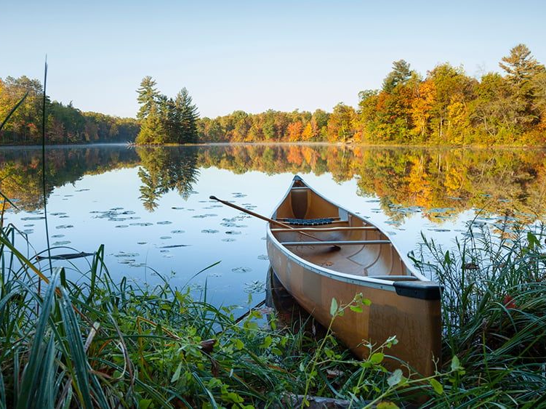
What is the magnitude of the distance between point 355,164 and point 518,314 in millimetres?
17777

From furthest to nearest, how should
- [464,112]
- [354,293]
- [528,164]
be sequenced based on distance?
1. [464,112]
2. [528,164]
3. [354,293]

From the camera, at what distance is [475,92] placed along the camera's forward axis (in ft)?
112

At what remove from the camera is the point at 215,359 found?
141 centimetres

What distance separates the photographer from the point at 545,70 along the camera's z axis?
31.1 meters

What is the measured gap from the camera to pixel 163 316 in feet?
7.30

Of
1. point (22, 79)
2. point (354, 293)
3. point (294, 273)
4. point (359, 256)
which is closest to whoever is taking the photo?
point (354, 293)

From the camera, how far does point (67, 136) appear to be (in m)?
52.4

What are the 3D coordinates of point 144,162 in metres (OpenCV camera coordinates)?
(-7.09, -2.32, 20.54)

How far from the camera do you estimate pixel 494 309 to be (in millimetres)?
2125

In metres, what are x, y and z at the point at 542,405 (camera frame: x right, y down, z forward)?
(0.85, 0.63, 1.19)

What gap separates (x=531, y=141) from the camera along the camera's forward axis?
28.3m

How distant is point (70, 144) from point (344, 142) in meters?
40.5

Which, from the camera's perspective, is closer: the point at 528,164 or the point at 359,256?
the point at 359,256

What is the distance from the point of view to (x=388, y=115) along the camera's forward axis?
42486mm

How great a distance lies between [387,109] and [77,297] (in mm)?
44581

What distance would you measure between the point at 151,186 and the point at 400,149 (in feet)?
93.7

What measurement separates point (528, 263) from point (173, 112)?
5400 cm

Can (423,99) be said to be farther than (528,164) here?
Yes

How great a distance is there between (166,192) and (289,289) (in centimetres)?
728

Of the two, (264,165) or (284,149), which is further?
(284,149)

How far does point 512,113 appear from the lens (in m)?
29.6

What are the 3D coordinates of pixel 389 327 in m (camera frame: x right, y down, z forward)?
(0.63, 0.67, 2.04)
